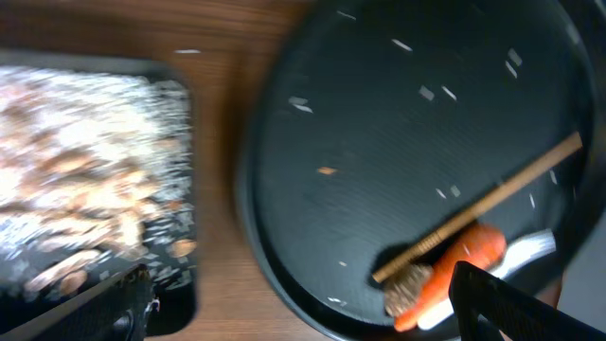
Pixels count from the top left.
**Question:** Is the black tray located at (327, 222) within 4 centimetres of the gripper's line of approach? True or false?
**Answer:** false

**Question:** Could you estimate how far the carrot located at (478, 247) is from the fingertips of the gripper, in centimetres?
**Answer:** around 24.6 centimetres

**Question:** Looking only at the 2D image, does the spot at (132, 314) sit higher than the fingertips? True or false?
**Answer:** false

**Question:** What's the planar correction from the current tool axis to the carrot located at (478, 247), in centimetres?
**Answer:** right 16.0 centimetres, down 11.3 centimetres

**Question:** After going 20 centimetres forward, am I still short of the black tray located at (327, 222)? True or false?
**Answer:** false

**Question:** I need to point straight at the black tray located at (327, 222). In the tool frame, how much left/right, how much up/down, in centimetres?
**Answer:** right 2.1 centimetres, down 8.4 centimetres

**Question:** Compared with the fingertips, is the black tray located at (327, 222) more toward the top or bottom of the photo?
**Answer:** top

